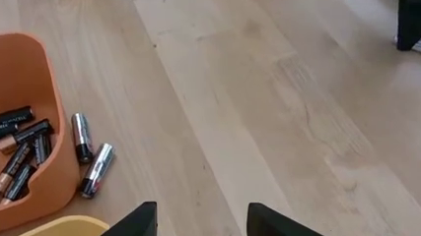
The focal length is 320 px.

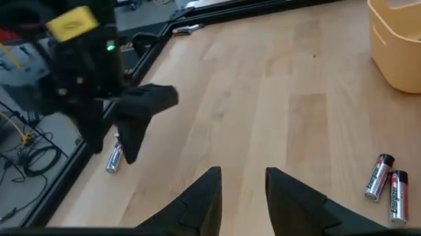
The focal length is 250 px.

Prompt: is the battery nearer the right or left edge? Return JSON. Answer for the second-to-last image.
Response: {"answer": "left"}

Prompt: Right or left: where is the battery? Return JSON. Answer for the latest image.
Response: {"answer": "right"}

